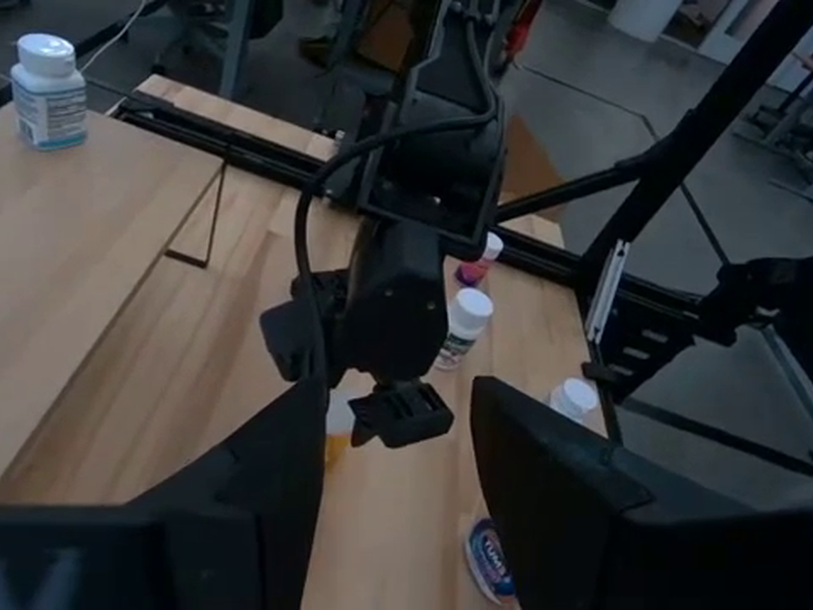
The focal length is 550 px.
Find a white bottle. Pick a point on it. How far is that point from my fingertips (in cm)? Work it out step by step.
Where the fingertips would meet: at (406, 405), depth ≈ 11.0 cm
White bottle: at (49, 82), depth ≈ 43.8 cm
Forward = object depth - fingertip depth = 43.8 - 11.0 = 32.8 cm
Right of the fingertips ≈ -25.7 cm
Down from the fingertips ≈ -20.2 cm
Distance = √(forward² + right² + down²) = √(32.8² + (-25.7)² + (-20.2)²) = 46.3 cm
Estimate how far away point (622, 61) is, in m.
5.301
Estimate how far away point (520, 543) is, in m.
0.083
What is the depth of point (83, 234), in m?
0.420
